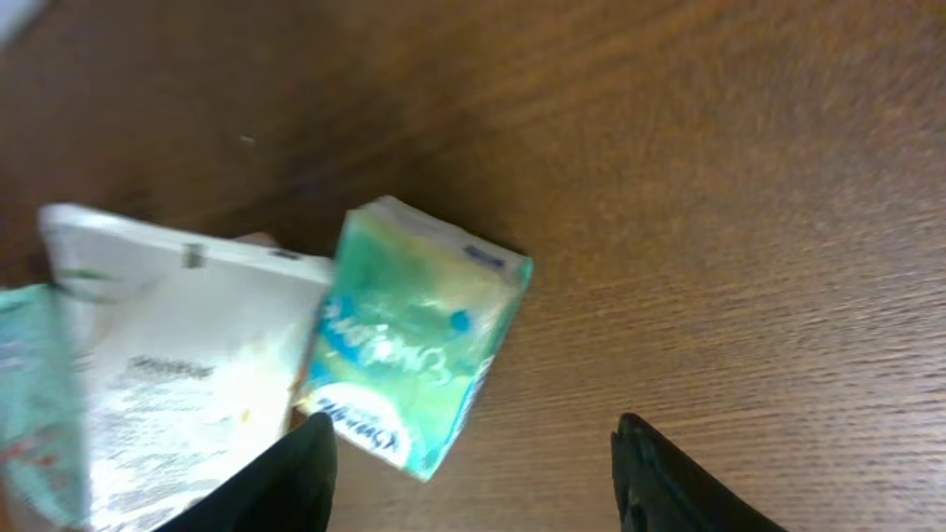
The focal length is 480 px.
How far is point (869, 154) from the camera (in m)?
0.116
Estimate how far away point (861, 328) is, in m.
0.125
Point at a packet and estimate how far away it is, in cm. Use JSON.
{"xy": [422, 303], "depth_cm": 12.8}
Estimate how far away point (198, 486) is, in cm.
16.1
